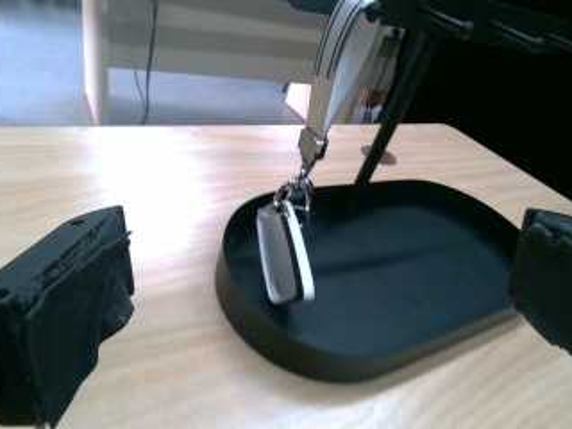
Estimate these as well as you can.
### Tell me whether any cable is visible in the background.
Yes, there is.

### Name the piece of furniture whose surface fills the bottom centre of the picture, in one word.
Table

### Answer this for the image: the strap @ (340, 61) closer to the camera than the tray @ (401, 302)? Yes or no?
Yes.

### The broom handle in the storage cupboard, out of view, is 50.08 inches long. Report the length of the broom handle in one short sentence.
The broom handle is 50.08 inches long.

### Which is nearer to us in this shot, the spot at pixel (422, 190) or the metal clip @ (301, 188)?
The metal clip @ (301, 188).

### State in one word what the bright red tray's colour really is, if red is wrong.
Black

